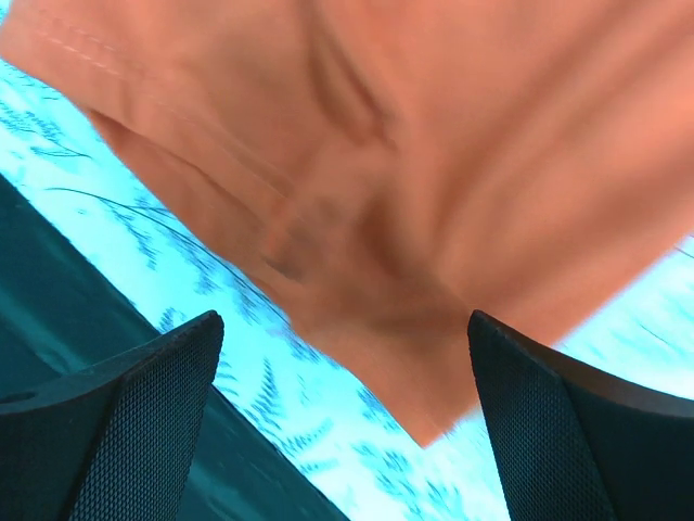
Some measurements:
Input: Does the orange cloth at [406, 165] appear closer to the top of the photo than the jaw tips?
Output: Yes.
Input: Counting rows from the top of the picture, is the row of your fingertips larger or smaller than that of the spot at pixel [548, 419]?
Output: Smaller.
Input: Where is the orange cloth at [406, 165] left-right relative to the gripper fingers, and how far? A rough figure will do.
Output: Right 2 centimetres.
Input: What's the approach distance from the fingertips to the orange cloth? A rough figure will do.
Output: 4 centimetres.
